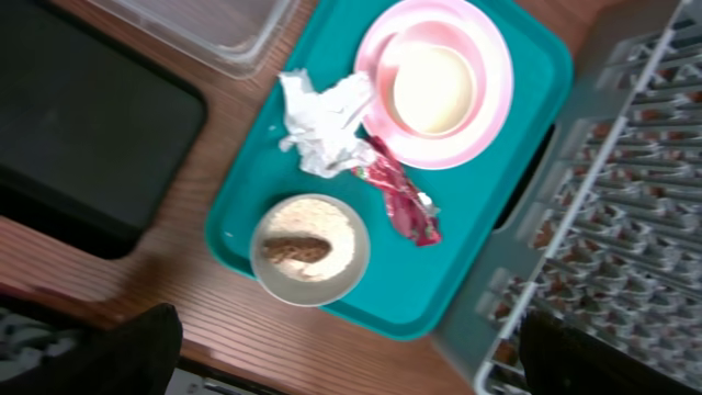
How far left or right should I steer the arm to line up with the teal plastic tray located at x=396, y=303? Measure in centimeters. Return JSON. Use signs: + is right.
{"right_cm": 5.6}
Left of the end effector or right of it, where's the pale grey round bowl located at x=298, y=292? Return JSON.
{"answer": "left"}
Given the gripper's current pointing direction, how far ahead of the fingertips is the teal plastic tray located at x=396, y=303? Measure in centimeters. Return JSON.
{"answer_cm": 27.2}
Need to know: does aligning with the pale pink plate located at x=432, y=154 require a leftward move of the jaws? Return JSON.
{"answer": false}
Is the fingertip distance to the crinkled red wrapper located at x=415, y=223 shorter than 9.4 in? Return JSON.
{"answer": false}
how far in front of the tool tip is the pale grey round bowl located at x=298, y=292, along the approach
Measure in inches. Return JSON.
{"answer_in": 9.1}
